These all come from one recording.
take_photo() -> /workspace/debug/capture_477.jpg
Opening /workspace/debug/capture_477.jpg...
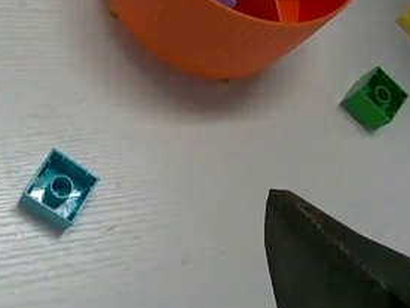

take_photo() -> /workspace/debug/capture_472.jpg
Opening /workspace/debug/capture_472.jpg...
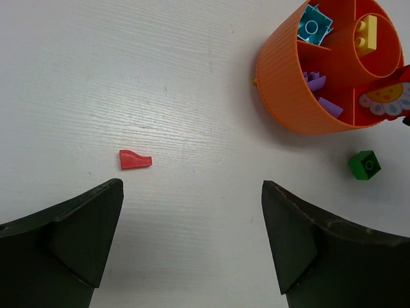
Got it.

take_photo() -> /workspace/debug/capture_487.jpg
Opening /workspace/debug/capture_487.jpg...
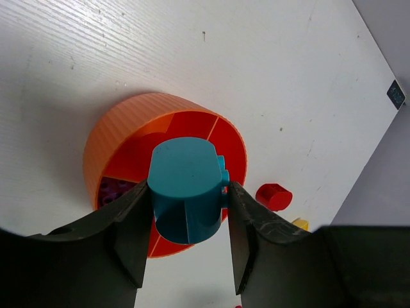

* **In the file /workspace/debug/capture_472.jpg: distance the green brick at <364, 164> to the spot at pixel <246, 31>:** 10 in
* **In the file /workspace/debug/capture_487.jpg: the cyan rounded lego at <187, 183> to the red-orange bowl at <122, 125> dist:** 4 in
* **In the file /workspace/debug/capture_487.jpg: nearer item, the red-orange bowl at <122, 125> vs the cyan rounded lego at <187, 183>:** The cyan rounded lego
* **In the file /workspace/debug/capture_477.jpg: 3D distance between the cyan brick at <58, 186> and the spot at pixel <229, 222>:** 4 in
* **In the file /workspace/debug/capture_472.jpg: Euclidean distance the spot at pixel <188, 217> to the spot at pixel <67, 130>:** 6 in
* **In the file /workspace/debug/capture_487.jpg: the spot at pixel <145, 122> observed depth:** 7 in
